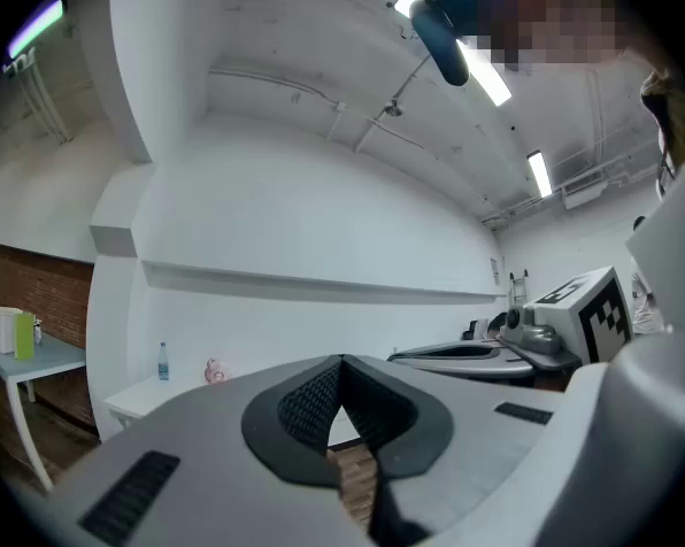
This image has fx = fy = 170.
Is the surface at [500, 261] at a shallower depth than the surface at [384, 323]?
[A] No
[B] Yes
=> A
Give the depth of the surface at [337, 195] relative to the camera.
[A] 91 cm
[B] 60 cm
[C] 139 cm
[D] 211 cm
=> C
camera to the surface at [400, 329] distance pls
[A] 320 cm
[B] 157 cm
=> B
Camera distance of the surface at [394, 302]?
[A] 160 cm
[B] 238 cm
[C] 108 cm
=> A
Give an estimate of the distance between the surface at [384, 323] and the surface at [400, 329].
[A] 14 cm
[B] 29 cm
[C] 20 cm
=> C
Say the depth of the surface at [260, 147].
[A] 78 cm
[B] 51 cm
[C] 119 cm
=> C
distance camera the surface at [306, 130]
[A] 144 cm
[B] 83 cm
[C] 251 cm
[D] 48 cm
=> A
